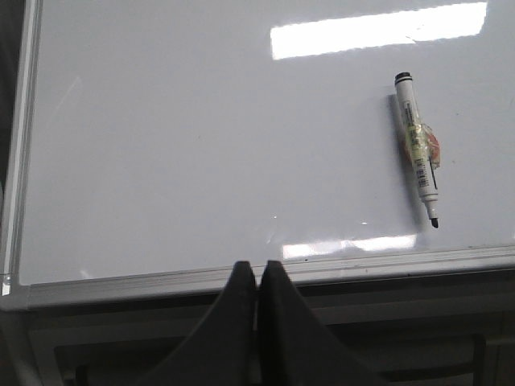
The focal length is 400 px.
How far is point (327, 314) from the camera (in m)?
0.354
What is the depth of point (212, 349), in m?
0.071
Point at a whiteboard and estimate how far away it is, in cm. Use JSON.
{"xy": [188, 149], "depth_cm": 36.6}
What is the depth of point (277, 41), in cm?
39.6
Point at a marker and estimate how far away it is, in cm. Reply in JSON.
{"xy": [417, 141], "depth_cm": 33.4}
